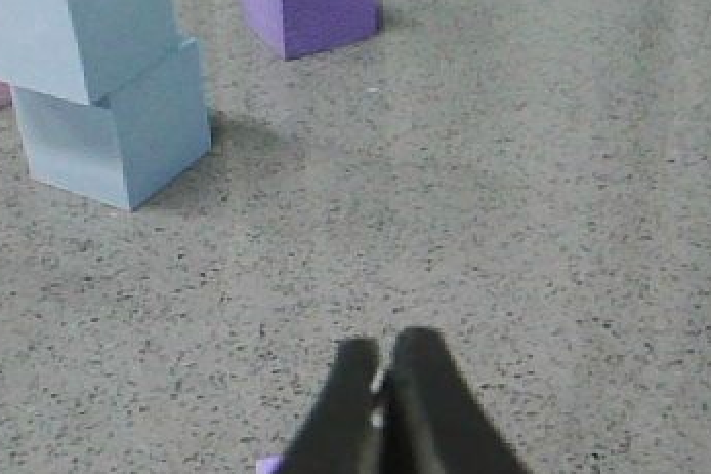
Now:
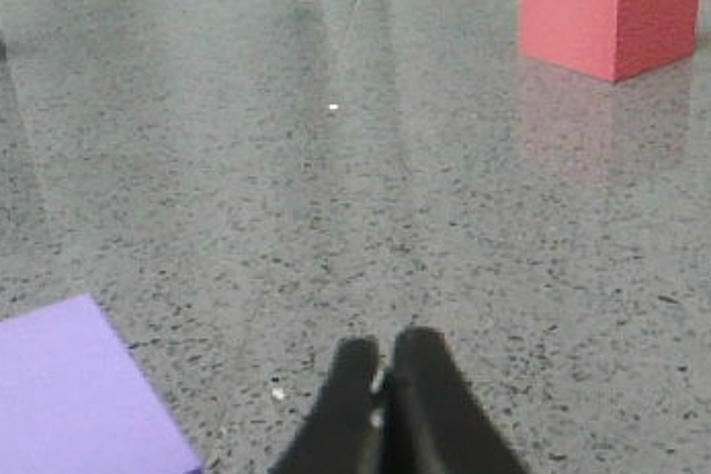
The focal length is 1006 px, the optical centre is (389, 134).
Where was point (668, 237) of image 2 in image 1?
out of view
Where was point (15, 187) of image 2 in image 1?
[396, 188]
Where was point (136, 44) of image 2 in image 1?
[500, 32]
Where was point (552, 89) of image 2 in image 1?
out of view
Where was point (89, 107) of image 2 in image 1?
[457, 105]
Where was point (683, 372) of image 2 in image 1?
out of view
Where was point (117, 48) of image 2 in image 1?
[484, 35]
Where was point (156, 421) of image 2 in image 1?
out of view
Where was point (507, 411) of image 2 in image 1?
out of view
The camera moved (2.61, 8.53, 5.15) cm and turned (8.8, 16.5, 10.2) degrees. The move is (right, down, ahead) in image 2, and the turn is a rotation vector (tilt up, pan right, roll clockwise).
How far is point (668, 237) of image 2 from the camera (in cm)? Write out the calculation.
Match in image 1: out of view, so can't triangulate
Estimated depth ≈ 33.4 cm
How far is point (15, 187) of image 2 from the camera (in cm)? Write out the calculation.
Match in image 1: (396, 188)
Lens distortion: small
Corrected for the turn = (396, 188) rotated by (-8.8, -16.5, -10.2) degrees = (121, 376)
Shift in y = 376 − 187 = 189 px
Pixels from centre = 376 − 134 = 242 px
Depth = (focal length × move down − pixels from centre × move ahead) ÷ shift = (1006 × 8.53 − 242 × 5.15) ÷ 189 = (8581.18 − 1246.3) ÷ 189 = 7334.88 ÷ 189 = 38.8 cm
